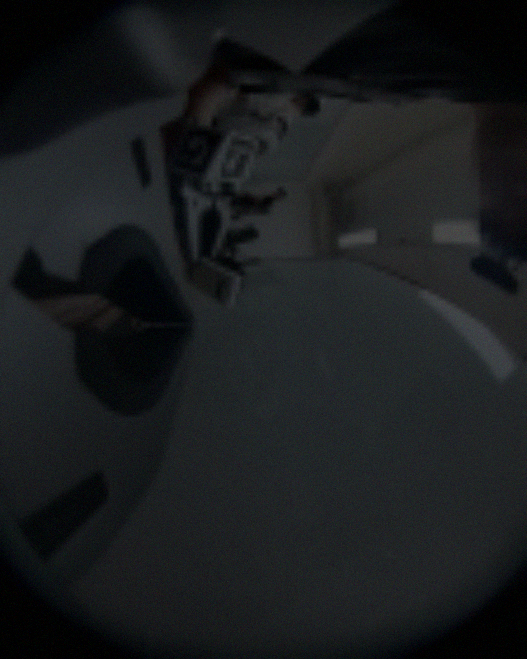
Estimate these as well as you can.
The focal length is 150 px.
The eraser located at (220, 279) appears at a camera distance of 8.6 in.
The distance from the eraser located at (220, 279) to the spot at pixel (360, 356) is 9.2 in.
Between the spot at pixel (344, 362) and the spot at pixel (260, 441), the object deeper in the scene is the spot at pixel (344, 362).
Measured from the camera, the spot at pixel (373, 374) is 6.8 in away.
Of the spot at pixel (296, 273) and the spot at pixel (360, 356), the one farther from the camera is the spot at pixel (296, 273).
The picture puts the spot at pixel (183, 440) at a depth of 5.0 in.
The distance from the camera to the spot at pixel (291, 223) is 142.4 in.
